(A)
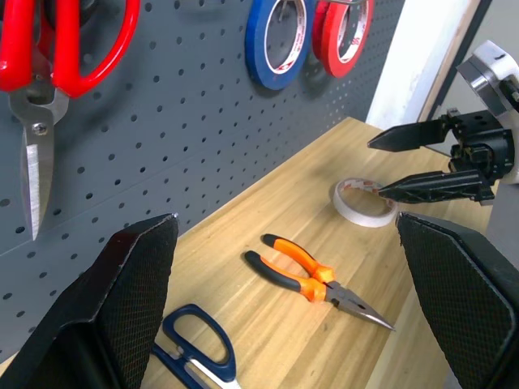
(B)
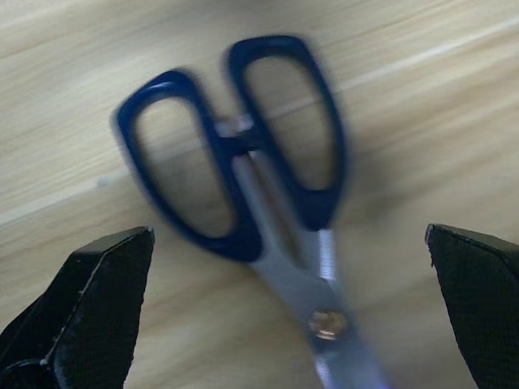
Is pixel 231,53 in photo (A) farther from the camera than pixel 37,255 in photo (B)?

Yep.

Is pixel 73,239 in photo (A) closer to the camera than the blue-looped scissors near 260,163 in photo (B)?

Nope.

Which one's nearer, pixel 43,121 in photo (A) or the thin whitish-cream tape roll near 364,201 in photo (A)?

pixel 43,121 in photo (A)

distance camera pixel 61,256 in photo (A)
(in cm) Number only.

23.9

